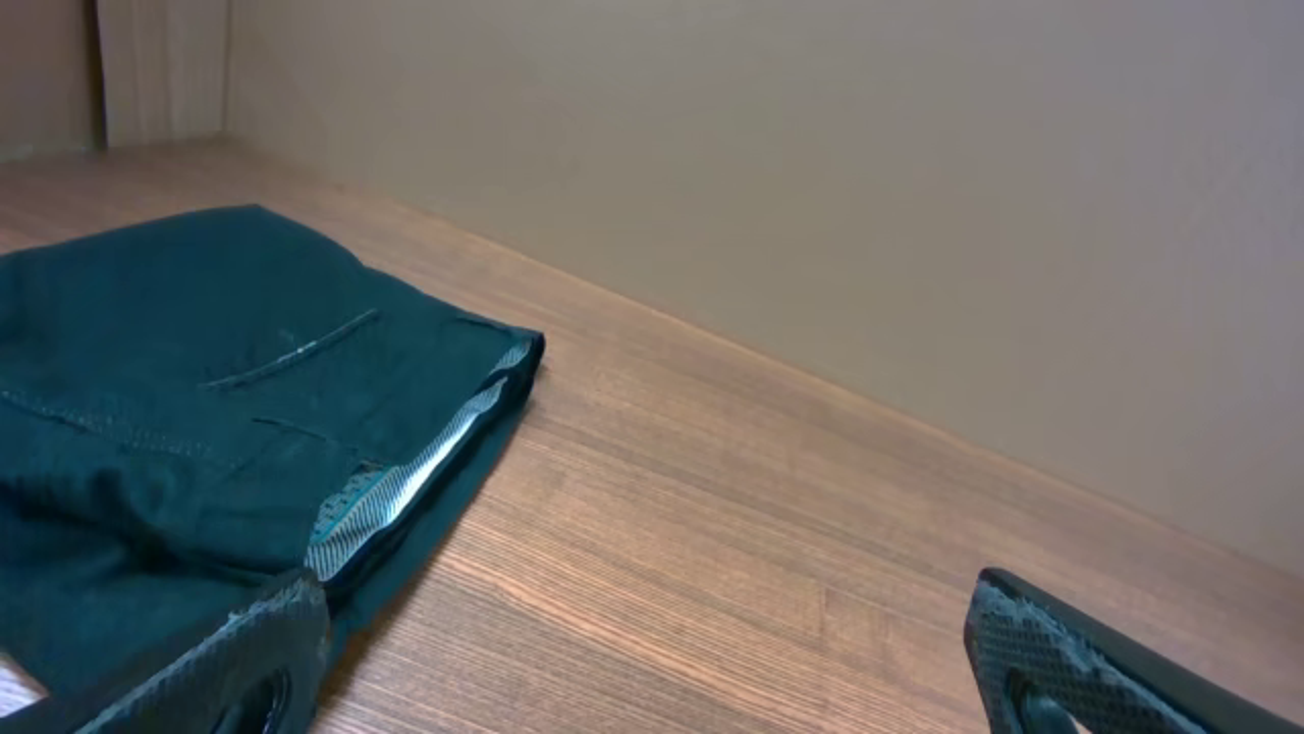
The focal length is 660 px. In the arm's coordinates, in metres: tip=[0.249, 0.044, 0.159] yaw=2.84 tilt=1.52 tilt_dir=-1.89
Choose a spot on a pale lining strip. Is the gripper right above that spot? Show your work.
Pale lining strip: pixel (408, 490)
Spot straight below the gripper: below the image
Gap right in the image: about -0.066 m
Gap up in the image: about 0.175 m
Image right, in the arm's axes = (cos(yaw), sin(yaw)) = (cos(2.84), sin(2.84)) = (-0.955, 0.297)
Image up, in the arm's axes = (-sin(yaw), cos(yaw)) = (-0.297, -0.955)
Move = gap right * image right + gap up * image up = -0.066 * (-0.955, 0.297) + 0.175 * (-0.297, -0.955) = (0.011, -0.187) m
New position = tip + move = (0.249, 0.044) + (0.011, -0.187) = (0.260, -0.143) m
Distance to move = sqrt(0.011^2 + (-0.187)^2) = 0.187 m
Lined up (within 0.02 m)? 0.187 >= 0.02, so no
